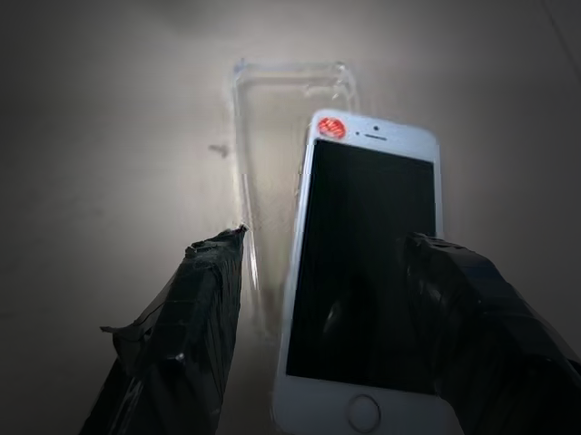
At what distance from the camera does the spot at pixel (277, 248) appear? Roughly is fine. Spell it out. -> one hundred thirty-six millimetres
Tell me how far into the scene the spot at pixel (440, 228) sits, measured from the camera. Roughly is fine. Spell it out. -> one hundred forty-two millimetres
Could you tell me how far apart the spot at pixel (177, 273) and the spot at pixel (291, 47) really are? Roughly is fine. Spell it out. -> one hundred thirty-nine millimetres
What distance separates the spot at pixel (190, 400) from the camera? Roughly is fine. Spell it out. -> sixty-two millimetres
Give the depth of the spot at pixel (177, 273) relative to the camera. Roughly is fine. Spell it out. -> seventy-one millimetres
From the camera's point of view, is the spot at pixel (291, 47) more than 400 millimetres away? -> no
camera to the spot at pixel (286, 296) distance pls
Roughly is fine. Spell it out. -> one hundred nineteen millimetres
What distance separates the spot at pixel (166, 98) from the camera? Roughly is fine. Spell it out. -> one hundred fifty-three millimetres
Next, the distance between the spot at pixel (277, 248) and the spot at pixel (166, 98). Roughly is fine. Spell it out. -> eighty-one millimetres
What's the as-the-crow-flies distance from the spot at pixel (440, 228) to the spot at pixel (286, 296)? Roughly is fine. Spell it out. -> sixty-nine millimetres
